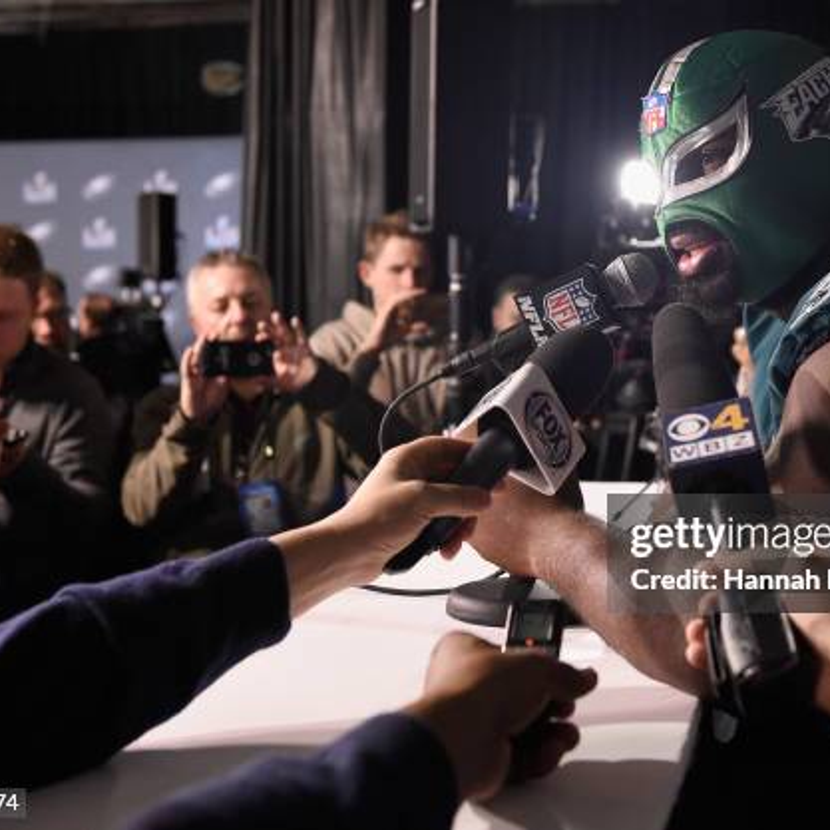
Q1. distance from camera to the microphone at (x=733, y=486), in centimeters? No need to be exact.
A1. 132 cm

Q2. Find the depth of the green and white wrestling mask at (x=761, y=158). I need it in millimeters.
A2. 1605 mm

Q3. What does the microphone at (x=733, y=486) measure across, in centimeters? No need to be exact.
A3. 7 cm

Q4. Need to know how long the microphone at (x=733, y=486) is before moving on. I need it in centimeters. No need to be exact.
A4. 30 cm

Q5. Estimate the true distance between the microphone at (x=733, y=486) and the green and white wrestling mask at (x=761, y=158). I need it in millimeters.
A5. 418 mm

